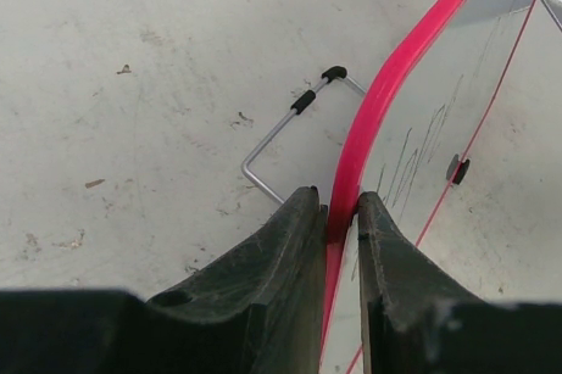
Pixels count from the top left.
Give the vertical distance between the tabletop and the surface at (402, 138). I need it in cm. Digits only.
0.0

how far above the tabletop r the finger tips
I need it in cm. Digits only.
24.0

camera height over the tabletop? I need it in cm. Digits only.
36.0

